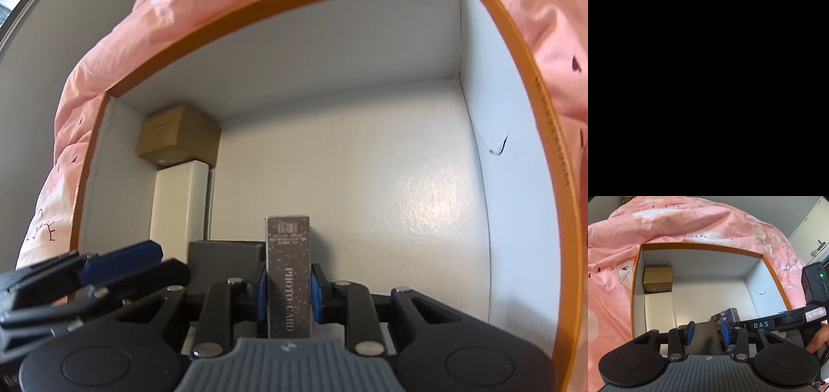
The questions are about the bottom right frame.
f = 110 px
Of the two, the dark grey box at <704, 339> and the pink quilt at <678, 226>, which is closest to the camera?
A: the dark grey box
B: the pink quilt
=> A
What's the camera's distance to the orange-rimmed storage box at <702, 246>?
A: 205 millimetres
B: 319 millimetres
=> A
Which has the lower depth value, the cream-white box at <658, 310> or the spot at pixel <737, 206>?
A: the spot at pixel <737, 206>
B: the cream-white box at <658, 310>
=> B
